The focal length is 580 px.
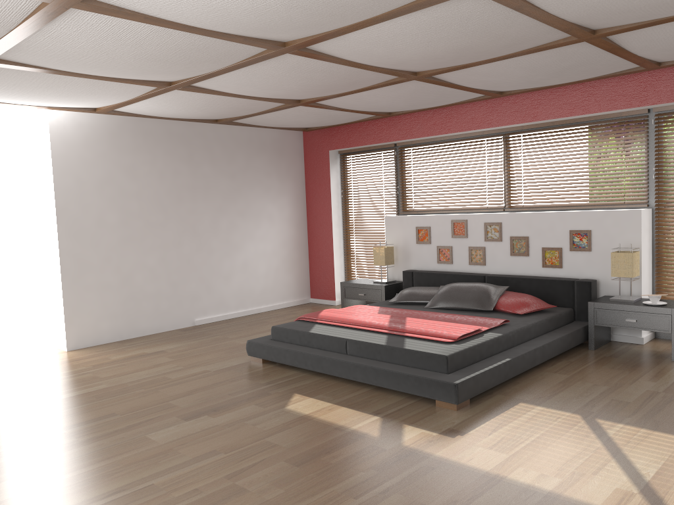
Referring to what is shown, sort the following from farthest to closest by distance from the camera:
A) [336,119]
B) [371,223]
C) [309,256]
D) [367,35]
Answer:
[309,256] → [371,223] → [336,119] → [367,35]

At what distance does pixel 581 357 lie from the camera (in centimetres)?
486

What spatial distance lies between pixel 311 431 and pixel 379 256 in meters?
3.57

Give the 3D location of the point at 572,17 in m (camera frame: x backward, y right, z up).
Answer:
(-3.35, 1.35, 1.35)

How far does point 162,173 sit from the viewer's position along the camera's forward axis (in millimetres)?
6621

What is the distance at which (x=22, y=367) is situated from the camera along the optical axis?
5341 millimetres

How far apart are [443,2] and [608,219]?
312 cm

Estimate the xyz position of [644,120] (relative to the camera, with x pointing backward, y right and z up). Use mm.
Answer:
(-5298, 2787, 1198)

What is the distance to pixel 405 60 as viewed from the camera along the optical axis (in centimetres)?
407

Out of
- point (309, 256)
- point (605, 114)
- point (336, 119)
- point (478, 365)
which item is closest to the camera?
point (478, 365)

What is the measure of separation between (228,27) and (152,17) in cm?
40

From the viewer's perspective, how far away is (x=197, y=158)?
6.94 m

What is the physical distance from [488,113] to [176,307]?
4105 mm

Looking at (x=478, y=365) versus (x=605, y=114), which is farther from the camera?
(x=605, y=114)

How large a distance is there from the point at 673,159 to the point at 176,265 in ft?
17.1

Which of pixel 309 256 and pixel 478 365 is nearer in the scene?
pixel 478 365

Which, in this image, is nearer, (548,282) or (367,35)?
(367,35)

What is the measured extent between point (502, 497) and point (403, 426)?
957 millimetres

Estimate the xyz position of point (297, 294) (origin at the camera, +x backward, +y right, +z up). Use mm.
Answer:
(-8140, -555, -592)

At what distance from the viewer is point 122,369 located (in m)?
5.10

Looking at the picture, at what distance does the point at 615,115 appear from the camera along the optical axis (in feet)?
17.8

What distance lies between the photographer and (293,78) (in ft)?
14.7

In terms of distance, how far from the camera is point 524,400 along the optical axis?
3882mm
